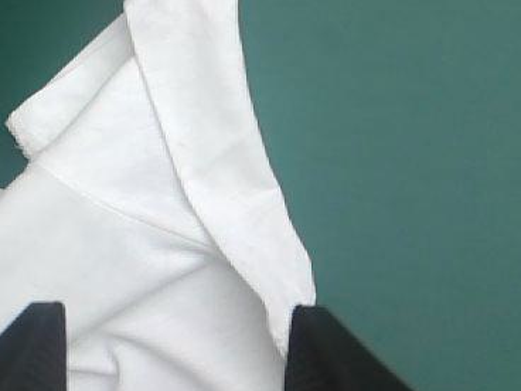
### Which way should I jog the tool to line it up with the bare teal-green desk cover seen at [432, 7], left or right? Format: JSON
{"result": "right"}

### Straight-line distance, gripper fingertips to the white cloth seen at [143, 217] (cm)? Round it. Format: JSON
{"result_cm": 21}

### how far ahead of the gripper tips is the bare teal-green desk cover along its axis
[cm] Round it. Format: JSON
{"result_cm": 24}

